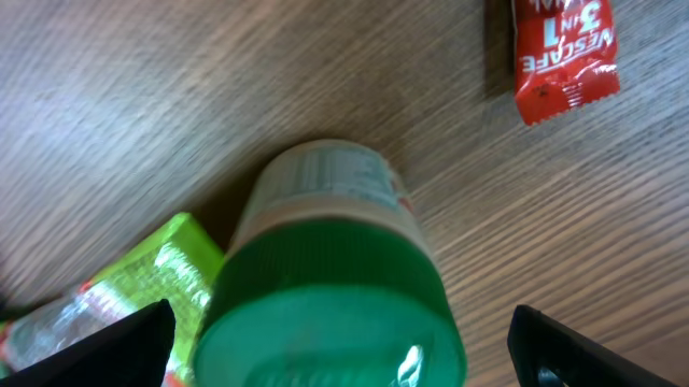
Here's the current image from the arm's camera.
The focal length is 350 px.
If a laser pointer held at the red sachet @ 565,68 put its dot on the green-lidded jar @ 328,316, in which direction across the image was it shining, right or left?

left

If the green-lidded jar @ 328,316 were moved to the other side of the red sachet @ 565,68, which way would it travel in the picture, right or left?

right

If the red sachet @ 565,68 were moved to exactly where the green-lidded jar @ 328,316 is, would it look bigger in the photo?

yes

If the two were slid sideways, each keeping its distance from the camera, until they overlapped in the picture, which of the green-lidded jar @ 328,316 or the red sachet @ 565,68 would be partly hidden?

the red sachet

